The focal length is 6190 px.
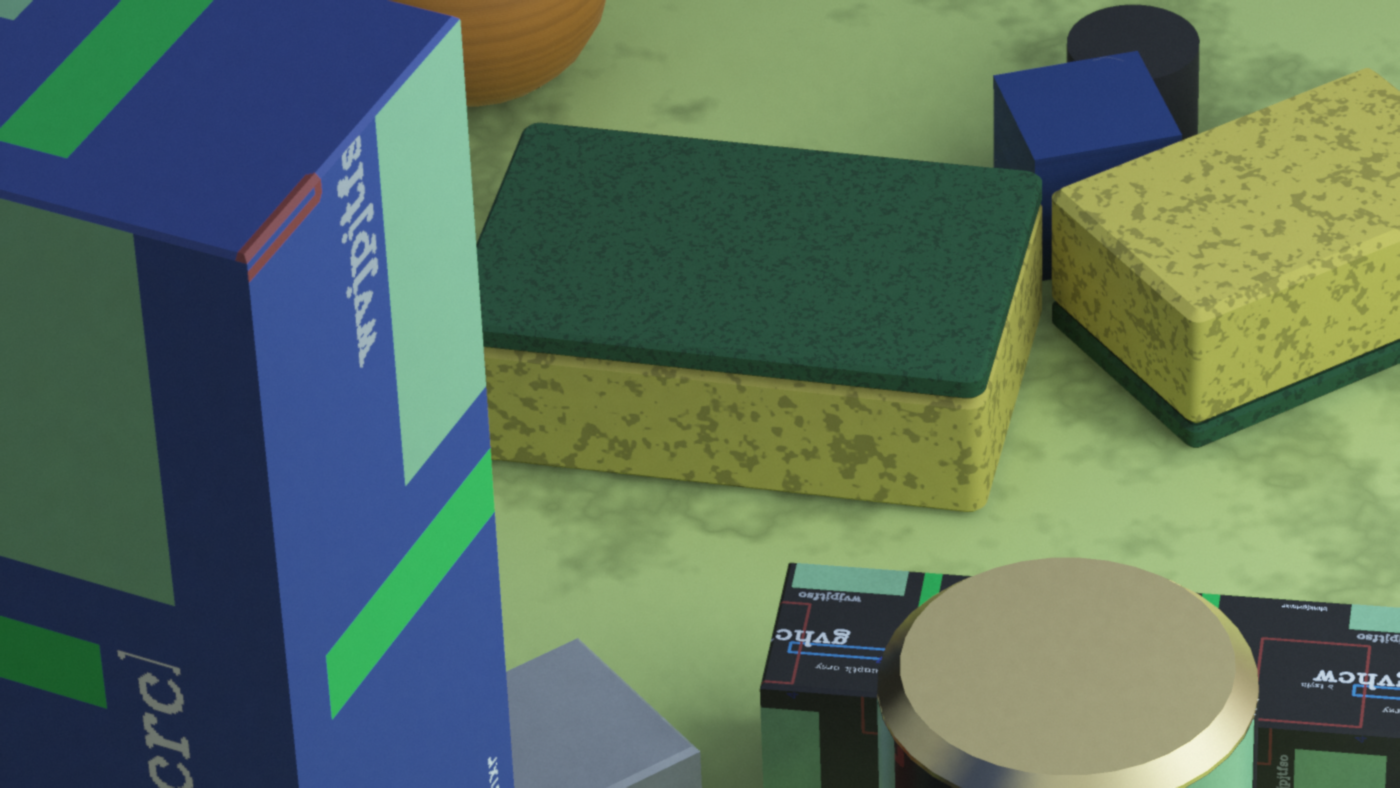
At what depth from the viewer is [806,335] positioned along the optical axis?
1.285m

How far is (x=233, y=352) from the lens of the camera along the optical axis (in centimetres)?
80.5

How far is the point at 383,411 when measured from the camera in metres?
0.844

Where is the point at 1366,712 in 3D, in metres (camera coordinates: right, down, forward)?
(0.127, 0.061, 1.179)

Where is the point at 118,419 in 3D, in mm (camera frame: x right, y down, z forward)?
(-77, 3, 822)

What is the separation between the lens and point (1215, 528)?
1290mm

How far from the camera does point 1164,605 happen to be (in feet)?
3.547

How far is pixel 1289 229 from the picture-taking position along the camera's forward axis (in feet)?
4.298

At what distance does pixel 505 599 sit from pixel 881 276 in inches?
4.15

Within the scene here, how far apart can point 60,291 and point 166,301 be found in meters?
0.017

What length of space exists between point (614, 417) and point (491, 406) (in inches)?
1.05

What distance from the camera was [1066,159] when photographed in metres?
1.340

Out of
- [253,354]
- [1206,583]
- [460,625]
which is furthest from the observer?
[1206,583]

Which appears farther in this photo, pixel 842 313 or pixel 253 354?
pixel 842 313

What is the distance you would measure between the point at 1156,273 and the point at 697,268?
0.317ft

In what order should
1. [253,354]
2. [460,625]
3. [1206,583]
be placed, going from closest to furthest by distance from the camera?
[253,354], [460,625], [1206,583]

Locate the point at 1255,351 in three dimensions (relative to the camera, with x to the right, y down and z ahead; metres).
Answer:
(0.117, -0.009, 1.303)

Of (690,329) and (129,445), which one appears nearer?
(129,445)

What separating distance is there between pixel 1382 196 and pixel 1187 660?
0.888 feet

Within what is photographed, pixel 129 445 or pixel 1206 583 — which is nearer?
pixel 129 445

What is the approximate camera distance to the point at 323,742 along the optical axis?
0.853m

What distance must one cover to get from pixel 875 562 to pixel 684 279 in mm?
73

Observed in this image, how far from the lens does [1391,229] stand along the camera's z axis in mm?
1309
